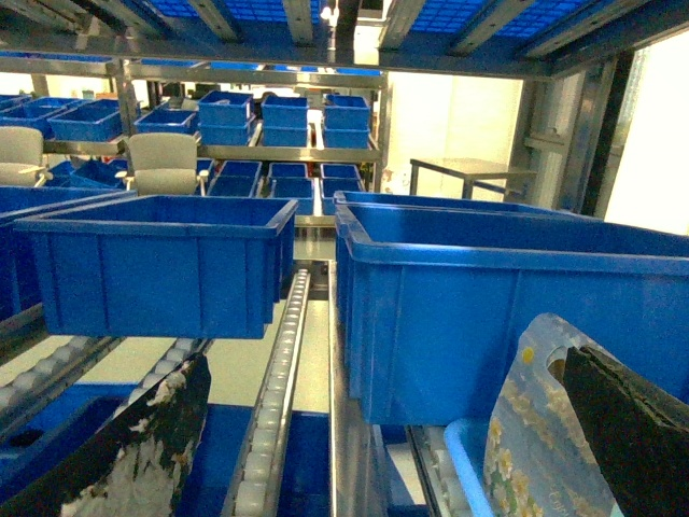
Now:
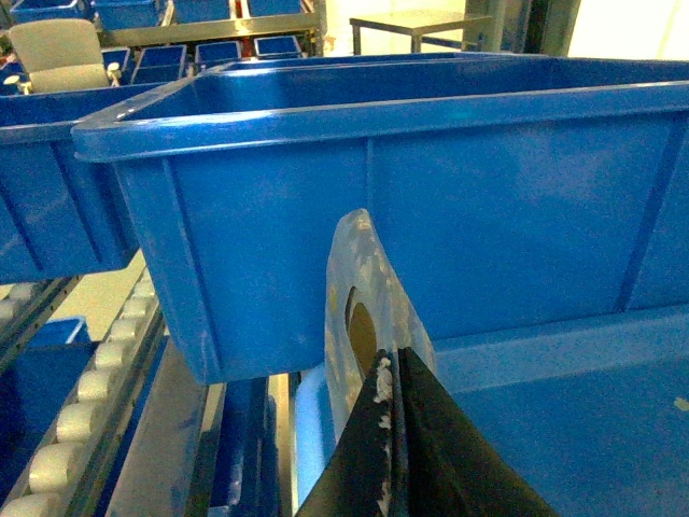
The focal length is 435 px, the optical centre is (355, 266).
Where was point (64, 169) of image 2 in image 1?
[247, 258]
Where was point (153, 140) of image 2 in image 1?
[404, 255]
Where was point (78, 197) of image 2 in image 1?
[248, 279]
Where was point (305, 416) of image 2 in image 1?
[454, 448]
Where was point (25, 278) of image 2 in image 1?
[187, 334]
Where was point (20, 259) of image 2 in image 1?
[191, 318]
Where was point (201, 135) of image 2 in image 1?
[430, 257]
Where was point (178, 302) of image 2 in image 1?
[375, 358]
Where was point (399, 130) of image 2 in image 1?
[540, 269]
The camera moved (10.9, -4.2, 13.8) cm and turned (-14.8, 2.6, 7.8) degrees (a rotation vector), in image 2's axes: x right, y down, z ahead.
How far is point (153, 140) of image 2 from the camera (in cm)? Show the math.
Same point in image 1: (404, 255)
Lens distortion: small
With the camera's turn undone = (404, 255) rotated by (14.8, -2.6, -7.8) degrees = (376, 134)
Parallax in x = 376 - 153 = 223 px
Pixels from centre = 376 - 355 = 21 px
Depth = (focal length × move right - pixels from centre × move ahead) / parallax = (435 × 10.9 - 21 × 13.8) / 223 = (4741.5 - 289.8) / 223 = 4451.7 / 223 = 20.0 cm
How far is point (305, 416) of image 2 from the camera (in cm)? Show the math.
Same point in image 1: (454, 448)
Lens distortion: small
With the camera's turn undone = (454, 448) rotated by (14.8, -2.6, -7.8) degrees = (442, 313)
Parallax in x = 442 - 305 = 137 px
Pixels from centre = 442 - 355 = 87 px
Depth = (focal length × move right - pixels from centre × move ahead) / parallax = (435 × 10.9 - 87 × 13.8) / 137 = (4741.5 - 1200.6) / 137 = 3540.9 / 137 = 25.8 cm
